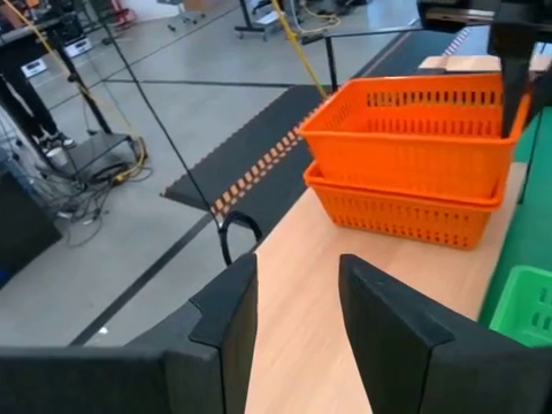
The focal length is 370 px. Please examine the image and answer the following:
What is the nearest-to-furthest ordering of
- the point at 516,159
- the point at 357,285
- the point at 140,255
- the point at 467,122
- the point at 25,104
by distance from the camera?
the point at 357,285 → the point at 467,122 → the point at 516,159 → the point at 140,255 → the point at 25,104

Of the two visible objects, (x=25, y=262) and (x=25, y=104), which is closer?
(x=25, y=262)

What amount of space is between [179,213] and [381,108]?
176.5cm

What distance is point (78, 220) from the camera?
2.242 metres

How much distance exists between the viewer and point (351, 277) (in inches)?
3.65

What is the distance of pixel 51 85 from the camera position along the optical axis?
366.1 centimetres

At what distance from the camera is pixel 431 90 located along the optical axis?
344mm

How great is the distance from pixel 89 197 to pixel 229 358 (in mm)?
2674

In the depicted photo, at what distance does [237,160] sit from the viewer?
7.574 feet

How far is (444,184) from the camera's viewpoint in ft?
0.921

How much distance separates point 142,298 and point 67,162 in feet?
4.995

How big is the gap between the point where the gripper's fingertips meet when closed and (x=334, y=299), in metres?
0.195

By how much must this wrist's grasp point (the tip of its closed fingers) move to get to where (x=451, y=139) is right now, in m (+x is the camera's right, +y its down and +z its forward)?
(0.113, -0.066, 0.148)

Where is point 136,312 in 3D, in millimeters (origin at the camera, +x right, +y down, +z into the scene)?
(-592, 445, 1546)

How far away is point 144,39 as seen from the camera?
5259 millimetres

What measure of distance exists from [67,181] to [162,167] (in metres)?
0.674

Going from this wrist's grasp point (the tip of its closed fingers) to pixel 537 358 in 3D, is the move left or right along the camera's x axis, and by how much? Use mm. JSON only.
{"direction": "right", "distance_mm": 21}

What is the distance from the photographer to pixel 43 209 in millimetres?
2010

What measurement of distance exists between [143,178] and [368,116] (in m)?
2.274

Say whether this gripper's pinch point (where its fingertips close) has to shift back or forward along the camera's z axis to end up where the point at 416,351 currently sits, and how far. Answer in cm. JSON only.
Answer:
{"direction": "back", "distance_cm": 4.7}

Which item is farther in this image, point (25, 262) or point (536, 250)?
point (25, 262)

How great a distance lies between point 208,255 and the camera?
1.705 metres

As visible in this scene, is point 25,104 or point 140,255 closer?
point 140,255

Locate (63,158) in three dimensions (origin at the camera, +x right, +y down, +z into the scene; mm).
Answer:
(-1529, -352, 2616)

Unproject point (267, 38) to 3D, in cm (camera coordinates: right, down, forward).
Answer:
(-10.1, -191.0, 422.4)

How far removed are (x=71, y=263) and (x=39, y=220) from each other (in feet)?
1.107

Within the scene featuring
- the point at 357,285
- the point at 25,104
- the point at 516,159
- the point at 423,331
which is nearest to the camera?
the point at 423,331
